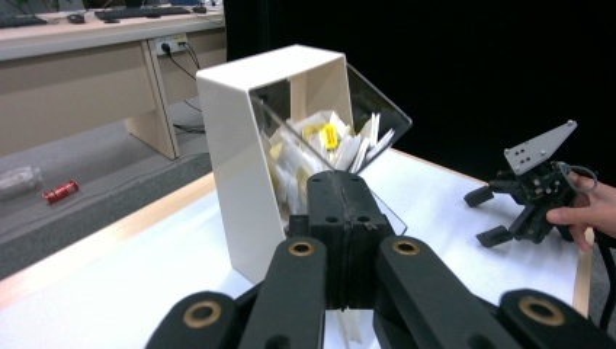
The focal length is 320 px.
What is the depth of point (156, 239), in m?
0.444
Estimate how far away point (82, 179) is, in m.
1.624
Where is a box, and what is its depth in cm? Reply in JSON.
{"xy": [247, 114], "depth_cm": 24.4}
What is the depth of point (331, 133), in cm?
31.0
